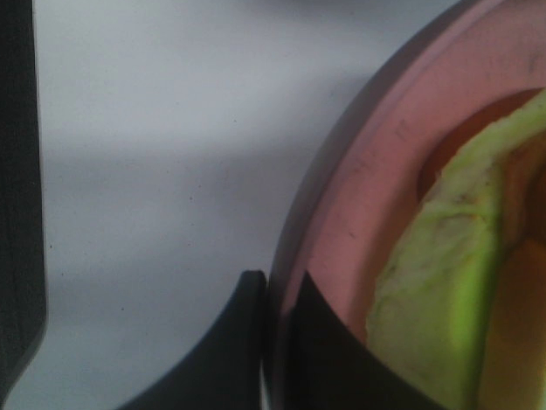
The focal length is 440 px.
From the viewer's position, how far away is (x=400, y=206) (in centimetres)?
11.8

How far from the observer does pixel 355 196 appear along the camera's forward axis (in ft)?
0.37

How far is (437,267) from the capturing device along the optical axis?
0.12 m

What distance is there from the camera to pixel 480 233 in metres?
0.11

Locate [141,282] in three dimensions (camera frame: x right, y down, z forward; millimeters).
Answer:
(-74, 43, 246)

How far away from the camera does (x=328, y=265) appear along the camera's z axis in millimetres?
118

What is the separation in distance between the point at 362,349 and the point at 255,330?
2.1 centimetres

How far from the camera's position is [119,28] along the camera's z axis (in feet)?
0.68

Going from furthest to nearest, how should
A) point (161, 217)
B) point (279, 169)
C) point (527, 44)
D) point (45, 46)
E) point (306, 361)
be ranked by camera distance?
1. point (279, 169)
2. point (161, 217)
3. point (45, 46)
4. point (527, 44)
5. point (306, 361)

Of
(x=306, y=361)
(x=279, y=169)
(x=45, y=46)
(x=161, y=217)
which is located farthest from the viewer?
(x=279, y=169)

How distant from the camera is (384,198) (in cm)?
11.6

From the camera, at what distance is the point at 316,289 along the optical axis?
105mm

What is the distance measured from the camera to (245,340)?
8.2cm

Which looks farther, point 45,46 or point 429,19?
point 429,19

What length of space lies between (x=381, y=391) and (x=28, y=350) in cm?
22.3

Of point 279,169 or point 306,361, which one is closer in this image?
point 306,361

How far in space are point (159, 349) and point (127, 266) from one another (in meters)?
0.06

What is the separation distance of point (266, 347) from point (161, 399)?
0.129 ft

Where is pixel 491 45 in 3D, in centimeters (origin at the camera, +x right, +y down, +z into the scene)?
(5.3, -3.9, 10.6)

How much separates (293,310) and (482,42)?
0.08 m

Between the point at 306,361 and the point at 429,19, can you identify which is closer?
the point at 306,361

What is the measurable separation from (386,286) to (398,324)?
0.41 inches

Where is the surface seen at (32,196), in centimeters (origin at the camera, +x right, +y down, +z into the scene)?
(-11.6, -0.4, 21.2)
